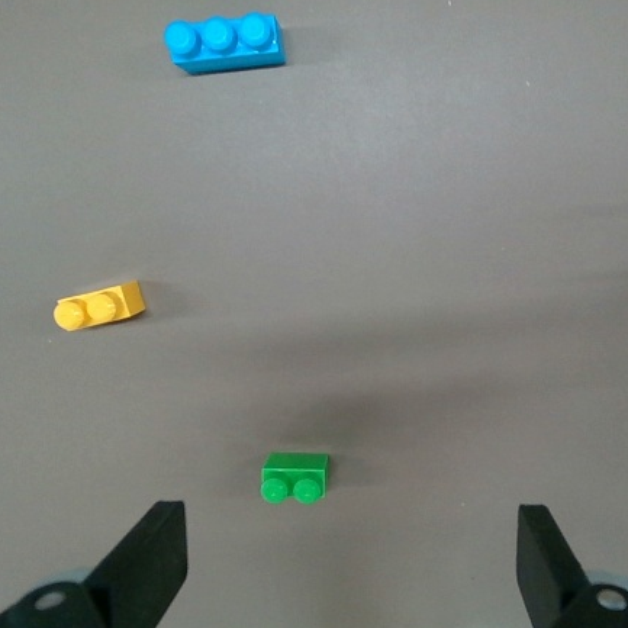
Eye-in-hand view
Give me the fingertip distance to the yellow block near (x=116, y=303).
17.2 inches
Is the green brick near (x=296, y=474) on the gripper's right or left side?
left
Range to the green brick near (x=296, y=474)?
21.9 inches
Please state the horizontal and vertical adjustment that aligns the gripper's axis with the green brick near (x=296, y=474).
left 3.3 inches; down 5.6 inches
